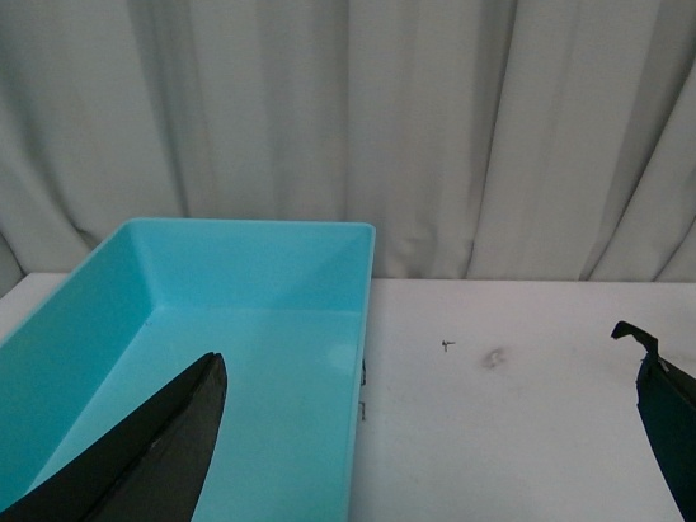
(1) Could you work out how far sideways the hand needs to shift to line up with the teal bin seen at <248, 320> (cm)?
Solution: left by 13.6
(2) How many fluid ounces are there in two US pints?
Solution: There are 32 US fluid ounces in two US pints.
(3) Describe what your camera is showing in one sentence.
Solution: A light blue, open-topped bin sits on a white surface in front of a pale grey curtain, with two dark gripper fingers at the lower edges of the view.
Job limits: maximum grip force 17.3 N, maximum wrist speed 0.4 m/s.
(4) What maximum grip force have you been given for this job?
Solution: 17.3 N
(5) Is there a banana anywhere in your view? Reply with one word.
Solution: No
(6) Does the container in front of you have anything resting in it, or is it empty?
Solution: The part of the container I can see looks empty.
